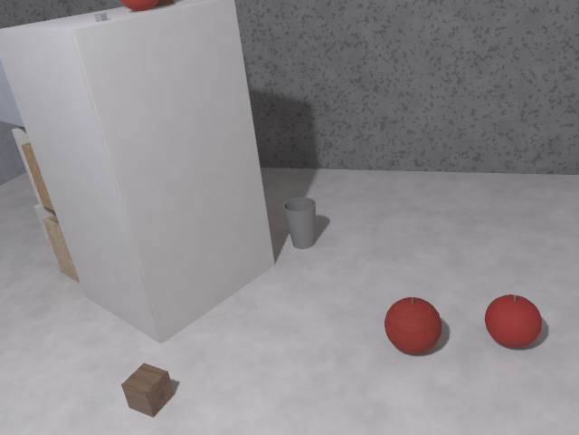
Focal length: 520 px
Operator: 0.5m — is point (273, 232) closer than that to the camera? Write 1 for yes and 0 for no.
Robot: 0
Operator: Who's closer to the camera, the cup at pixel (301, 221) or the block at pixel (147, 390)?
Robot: the block
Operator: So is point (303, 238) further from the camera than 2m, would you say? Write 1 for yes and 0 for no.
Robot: 0
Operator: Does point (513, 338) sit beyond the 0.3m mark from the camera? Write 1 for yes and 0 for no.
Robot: 1
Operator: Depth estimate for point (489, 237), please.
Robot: 1.048m
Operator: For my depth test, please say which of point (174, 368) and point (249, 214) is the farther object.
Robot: point (249, 214)
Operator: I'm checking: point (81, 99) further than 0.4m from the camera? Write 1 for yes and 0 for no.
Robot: 1
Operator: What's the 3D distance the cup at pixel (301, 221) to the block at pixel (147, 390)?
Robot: 0.465m
